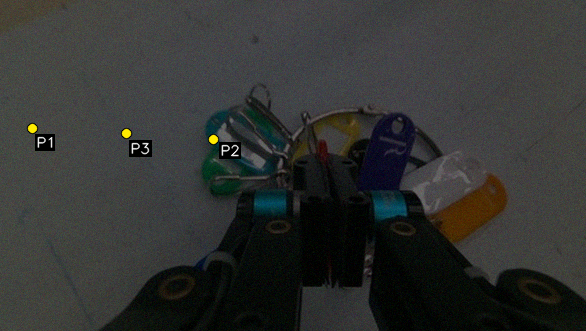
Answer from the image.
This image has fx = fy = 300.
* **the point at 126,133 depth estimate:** 15.8 cm
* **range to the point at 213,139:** 14.8 cm
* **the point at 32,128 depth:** 15.8 cm
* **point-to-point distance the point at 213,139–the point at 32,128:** 10.0 cm
